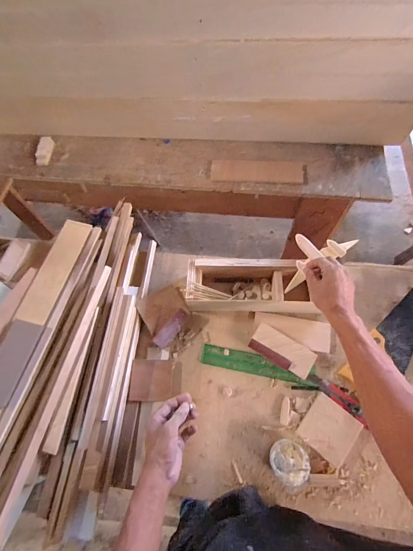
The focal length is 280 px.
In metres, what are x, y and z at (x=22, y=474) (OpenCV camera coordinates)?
(-0.330, 0.357, 0.500)

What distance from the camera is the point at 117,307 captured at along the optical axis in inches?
24.09

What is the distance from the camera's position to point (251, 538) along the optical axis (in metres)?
0.362

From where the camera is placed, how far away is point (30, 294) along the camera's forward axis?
63.2 cm

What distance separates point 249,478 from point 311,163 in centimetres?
84.2

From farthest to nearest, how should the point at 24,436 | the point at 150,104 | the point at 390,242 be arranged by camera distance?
the point at 390,242 > the point at 150,104 > the point at 24,436

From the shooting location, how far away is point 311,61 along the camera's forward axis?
0.771 m

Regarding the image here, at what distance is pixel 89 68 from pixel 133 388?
870mm

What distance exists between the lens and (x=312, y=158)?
0.870 m

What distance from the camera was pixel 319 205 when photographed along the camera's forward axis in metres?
0.927

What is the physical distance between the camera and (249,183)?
0.835m

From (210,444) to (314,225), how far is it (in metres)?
0.779

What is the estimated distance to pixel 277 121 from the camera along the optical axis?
2.905 ft

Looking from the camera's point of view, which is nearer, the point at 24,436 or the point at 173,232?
the point at 24,436

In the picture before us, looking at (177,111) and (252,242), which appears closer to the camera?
(177,111)

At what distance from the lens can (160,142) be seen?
92.2 centimetres

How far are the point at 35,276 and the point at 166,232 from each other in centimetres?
96.0

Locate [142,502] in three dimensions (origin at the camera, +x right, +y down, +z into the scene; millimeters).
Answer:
(-89, 316, 386)

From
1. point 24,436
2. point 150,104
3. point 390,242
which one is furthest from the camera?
point 390,242

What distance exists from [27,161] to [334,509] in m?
1.157

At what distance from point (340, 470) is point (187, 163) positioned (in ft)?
2.824

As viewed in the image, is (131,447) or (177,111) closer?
(131,447)

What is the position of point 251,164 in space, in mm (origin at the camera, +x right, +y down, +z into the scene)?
(138, -340, 854)
